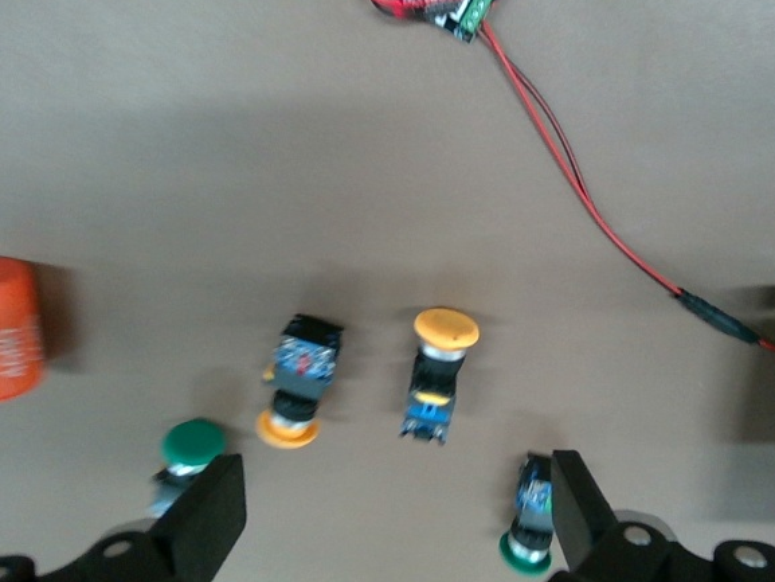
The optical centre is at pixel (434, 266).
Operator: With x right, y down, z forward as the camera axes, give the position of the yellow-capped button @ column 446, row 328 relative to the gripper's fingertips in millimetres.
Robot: (18, -26, 140)
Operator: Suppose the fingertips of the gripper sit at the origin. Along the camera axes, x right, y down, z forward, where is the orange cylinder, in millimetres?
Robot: (-247, -3, 158)
